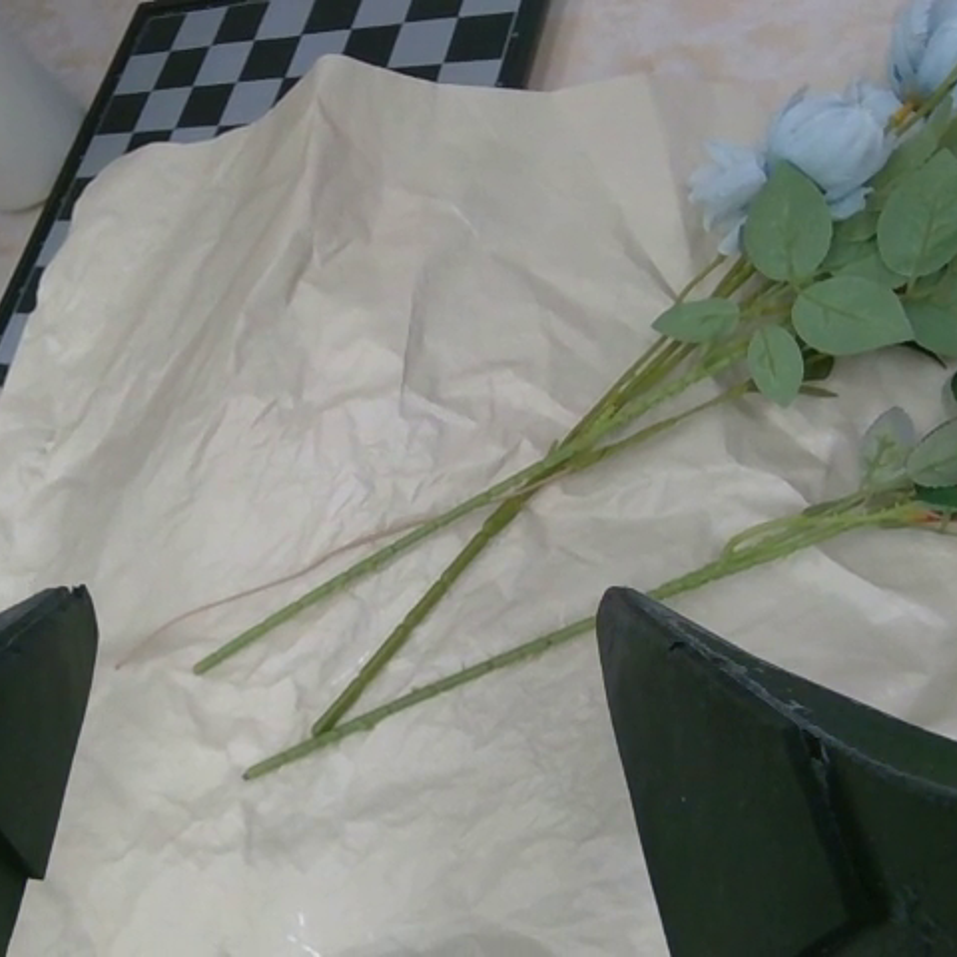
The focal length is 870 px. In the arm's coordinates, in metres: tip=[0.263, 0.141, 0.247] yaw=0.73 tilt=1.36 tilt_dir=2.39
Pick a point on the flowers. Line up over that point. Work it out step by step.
Flowers: at (890, 220)
Where the gripper would land: (566, 782)
Gap right in the picture ≈ 0.149 m
Gap up in the picture ≈ 0.178 m
Picture right, in the arm's axes = (cos(yaw), sin(yaw)) = (cos(0.73), sin(0.73)) = (0.745, 0.667)
Picture up, in the arm's axes = (-sin(yaw), cos(yaw)) = (-0.667, 0.745)
Move = gap right × picture right + gap up × picture up = 0.149 × (0.745, 0.667) + 0.178 × (-0.667, 0.745) = (-0.008, 0.232) m
Target = tip + move = (0.263, 0.141) + (-0.008, 0.232) = (0.255, 0.373) m
Distance to move = √((-0.008)² + 0.232²) = 0.232 m
Already lined up (within 0.02 m)? 0.232 ≥ 0.02, so no
